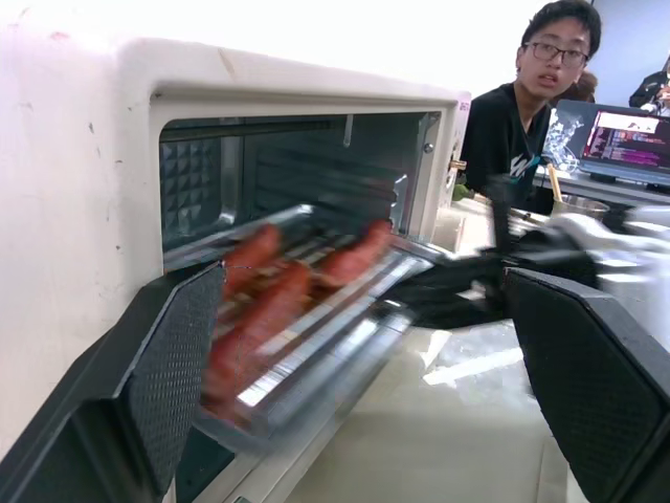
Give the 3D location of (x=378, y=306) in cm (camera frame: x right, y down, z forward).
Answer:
(2.7, 3.4, 26.0)

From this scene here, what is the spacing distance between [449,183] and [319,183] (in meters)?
0.14

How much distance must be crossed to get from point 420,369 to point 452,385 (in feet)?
0.10

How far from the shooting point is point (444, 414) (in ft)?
1.02

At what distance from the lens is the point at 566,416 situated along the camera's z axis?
76 mm

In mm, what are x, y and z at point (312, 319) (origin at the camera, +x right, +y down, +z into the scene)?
(-13, 38, 238)

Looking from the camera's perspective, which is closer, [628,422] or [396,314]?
[628,422]

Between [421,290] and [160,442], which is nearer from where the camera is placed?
[160,442]

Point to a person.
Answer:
[528, 110]

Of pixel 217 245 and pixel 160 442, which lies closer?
pixel 160 442

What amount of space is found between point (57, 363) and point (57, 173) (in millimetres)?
59

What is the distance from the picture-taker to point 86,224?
4.15 inches

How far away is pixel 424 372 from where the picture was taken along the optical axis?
358 mm

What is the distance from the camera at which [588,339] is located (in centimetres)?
7.2

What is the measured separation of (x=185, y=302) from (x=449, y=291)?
215 millimetres

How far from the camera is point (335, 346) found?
0.22 metres

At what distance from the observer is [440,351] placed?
39.2cm

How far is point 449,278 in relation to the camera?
0.879ft
